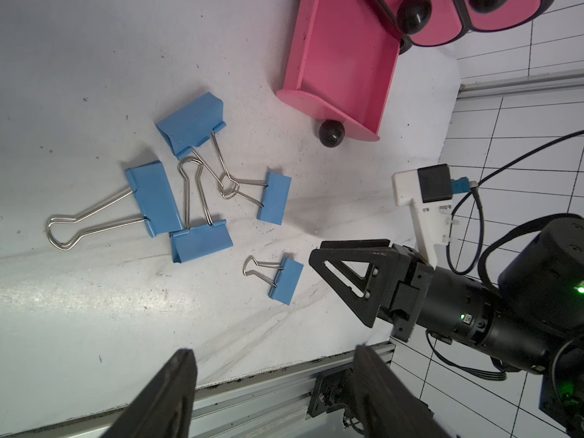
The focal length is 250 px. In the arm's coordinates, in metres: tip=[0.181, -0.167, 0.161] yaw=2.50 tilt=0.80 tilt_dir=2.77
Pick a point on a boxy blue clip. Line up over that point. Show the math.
Boxy blue clip: pixel (186, 126)
Where the gripper would land: (132, 245)
Error right in the picture ~ 0.043 m
Error up in the picture ~ 0.083 m
Picture right, in the arm's axes = (cos(yaw), sin(yaw)) = (cos(2.50), sin(2.50)) = (-0.801, 0.598)
Picture up, in the arm's axes = (-sin(yaw), cos(yaw)) = (-0.598, -0.801)
Move = error right * picture right + error up * picture up = 0.043 * (-0.801, 0.598) + 0.083 * (-0.598, -0.801) = (-0.084, -0.041) m
New position = tip + move = (0.181, -0.167) + (-0.084, -0.041) = (0.097, -0.208) m
Length of the move = sqrt((-0.084)**2 + (-0.041)**2) = 0.093 m
Lined up before moving (within 0.02 m)? 0.093 >= 0.02, so no
